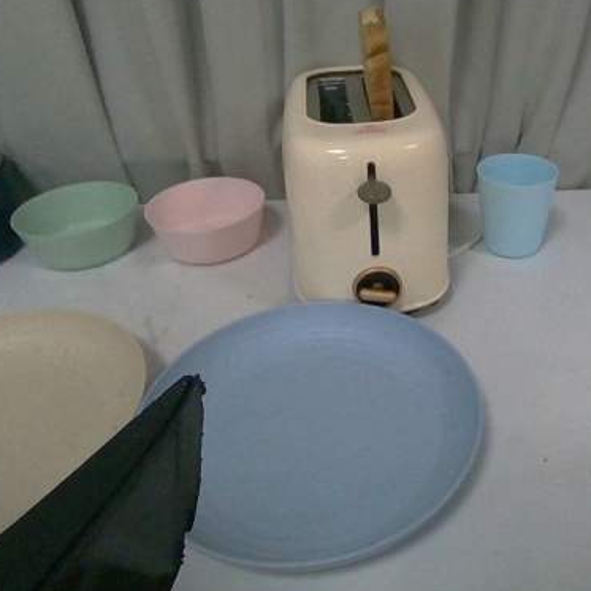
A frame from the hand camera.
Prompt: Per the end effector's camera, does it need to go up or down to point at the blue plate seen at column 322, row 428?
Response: down

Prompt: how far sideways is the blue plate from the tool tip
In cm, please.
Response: 5.1cm to the left

